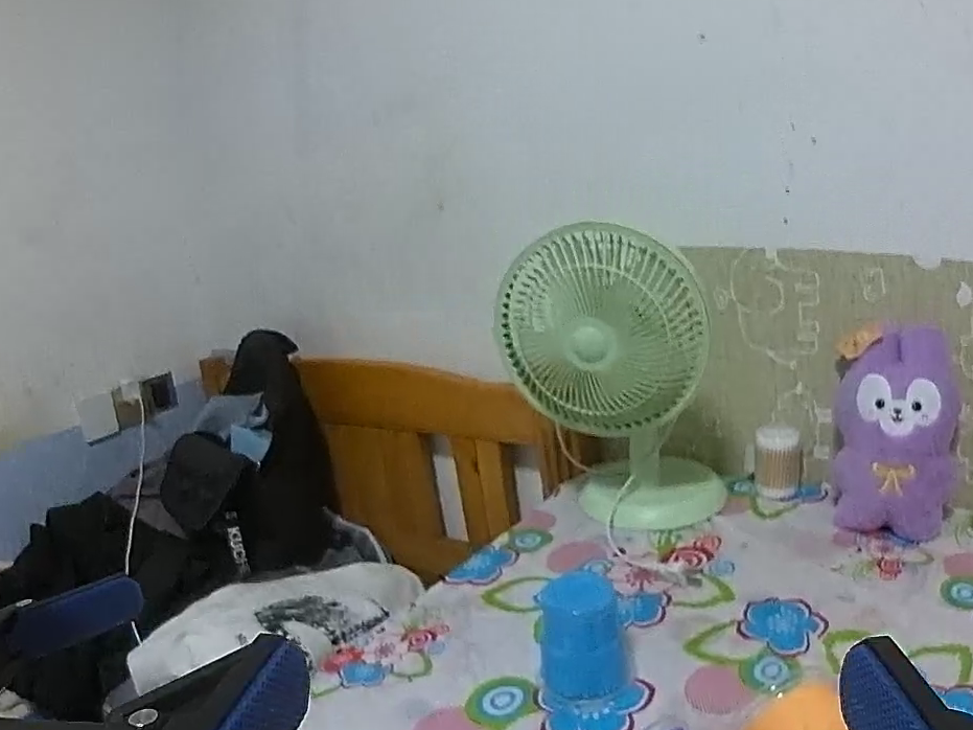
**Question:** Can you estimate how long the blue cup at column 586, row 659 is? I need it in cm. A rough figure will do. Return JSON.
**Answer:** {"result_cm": 9}

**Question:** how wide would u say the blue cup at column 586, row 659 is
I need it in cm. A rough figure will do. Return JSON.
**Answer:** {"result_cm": 6}

